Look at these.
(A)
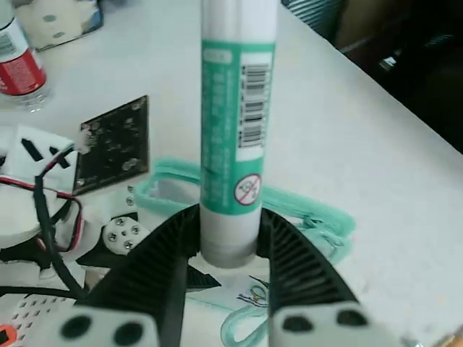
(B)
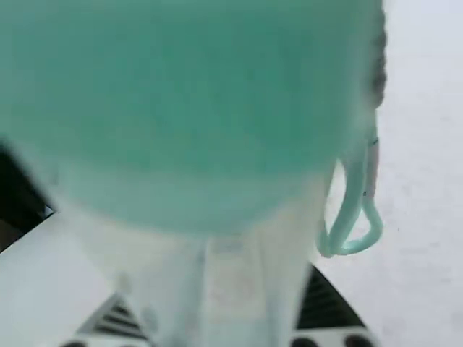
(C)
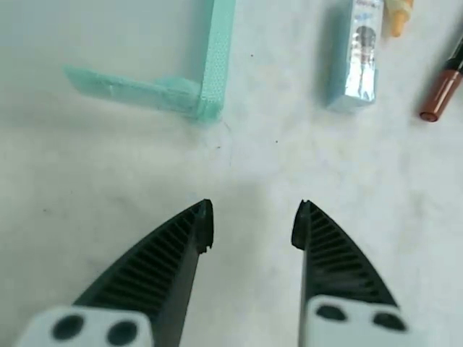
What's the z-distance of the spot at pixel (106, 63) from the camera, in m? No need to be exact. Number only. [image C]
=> 0.19
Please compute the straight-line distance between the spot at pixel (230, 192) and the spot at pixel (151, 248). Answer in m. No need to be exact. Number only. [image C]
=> 0.08
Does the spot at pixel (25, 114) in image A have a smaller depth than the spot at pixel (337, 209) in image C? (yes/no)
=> no
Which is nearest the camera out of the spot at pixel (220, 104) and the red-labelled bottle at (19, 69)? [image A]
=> spot at pixel (220, 104)
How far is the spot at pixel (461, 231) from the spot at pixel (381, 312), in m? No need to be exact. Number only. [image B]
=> 0.07
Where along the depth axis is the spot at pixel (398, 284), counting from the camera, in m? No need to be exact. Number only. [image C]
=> 0.20
